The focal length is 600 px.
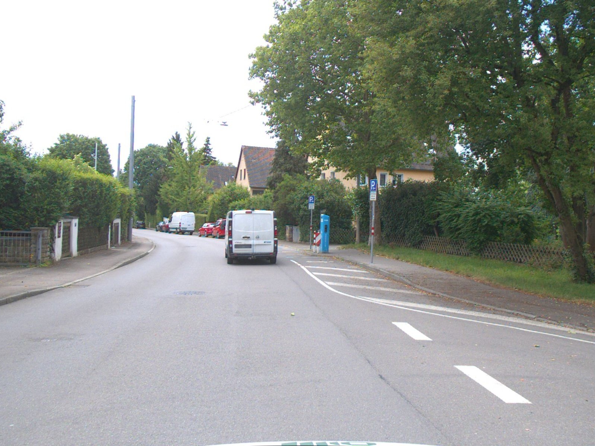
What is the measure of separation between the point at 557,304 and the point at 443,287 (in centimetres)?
304

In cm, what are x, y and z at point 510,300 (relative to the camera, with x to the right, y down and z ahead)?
(450, 155, 1268)

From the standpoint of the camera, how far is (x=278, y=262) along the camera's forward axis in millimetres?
23313

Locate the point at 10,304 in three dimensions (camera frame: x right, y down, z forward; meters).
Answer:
(-5.41, 1.46, 11.35)

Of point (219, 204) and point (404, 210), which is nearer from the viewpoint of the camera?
point (404, 210)

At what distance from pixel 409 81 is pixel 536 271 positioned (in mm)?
8052

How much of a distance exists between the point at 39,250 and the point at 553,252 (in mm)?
17915

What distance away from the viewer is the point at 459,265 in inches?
780

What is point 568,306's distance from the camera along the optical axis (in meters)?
11.9

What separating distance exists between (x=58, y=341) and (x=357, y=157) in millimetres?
23784

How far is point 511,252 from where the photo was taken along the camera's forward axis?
2455cm

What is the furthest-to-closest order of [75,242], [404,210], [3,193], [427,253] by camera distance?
[404,210] → [427,253] → [75,242] → [3,193]

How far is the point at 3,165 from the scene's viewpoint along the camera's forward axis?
59.0 feet

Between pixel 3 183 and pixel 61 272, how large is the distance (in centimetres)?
316

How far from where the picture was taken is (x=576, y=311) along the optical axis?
11.4 metres

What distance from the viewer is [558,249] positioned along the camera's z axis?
72.3 ft

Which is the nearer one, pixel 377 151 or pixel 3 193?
pixel 3 193

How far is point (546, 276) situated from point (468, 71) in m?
8.67

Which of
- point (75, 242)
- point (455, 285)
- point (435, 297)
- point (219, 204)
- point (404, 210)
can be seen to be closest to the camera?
point (435, 297)

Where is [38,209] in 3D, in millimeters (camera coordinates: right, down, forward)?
(-8230, -395, 19057)

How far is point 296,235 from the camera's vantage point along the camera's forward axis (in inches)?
1830

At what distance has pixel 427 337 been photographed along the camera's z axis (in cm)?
839

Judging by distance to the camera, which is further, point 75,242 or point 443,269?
point 75,242
